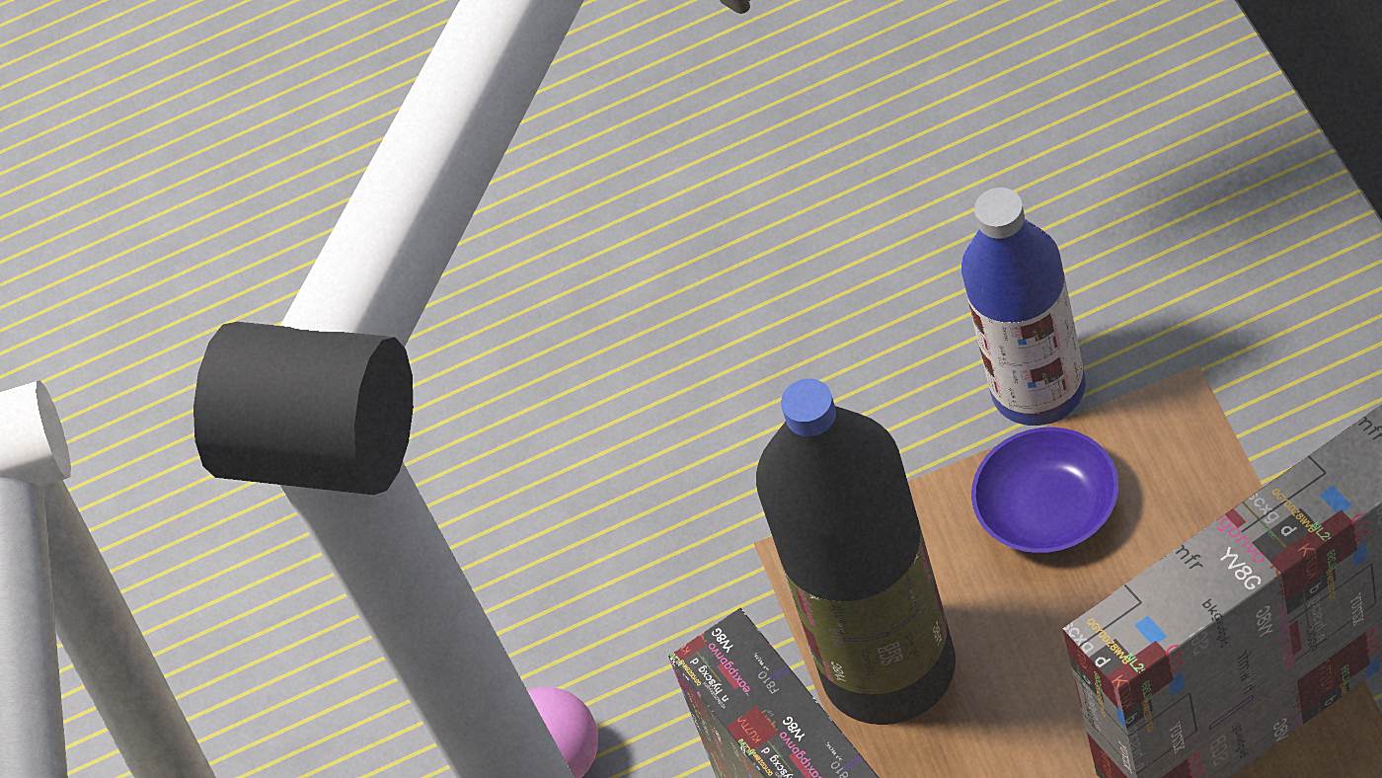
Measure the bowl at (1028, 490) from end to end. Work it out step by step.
Physical size ~ 9.5 cm
Edge pixels: (971, 490), (1117, 490)
Apparent size = 1117 - 971 = 146 px
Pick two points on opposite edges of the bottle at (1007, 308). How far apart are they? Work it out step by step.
Physical size ~ 6.2 cm
Edge pixels: (972, 317), (1068, 295)
Apparent size = sqrt((1068 - 972)**2 + (317 - 295)**2) = 98 px
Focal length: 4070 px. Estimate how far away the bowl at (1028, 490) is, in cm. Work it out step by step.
Distance from the camera = focal length * physical size / apparent size = 4070 * 9.5 / 146 = 264.8 cm
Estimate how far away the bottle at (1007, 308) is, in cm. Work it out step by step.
Distance from the camera = focal length * physical size / apparent size = 4070 * 6.2 / 98 = 257.5 cm
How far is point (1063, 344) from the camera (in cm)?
263.6
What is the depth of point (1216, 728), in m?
2.467
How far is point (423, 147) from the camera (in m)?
1.978
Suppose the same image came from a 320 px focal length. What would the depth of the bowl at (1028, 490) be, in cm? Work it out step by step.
Distance from the camera = focal length * physical size / apparent size = 320 * 9.5 / 146 = 20.8 cm
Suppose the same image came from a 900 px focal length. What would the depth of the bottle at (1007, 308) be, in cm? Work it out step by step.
Distance from the camera = focal length * physical size / apparent size = 900 * 6.2 / 98 = 56.9 cm
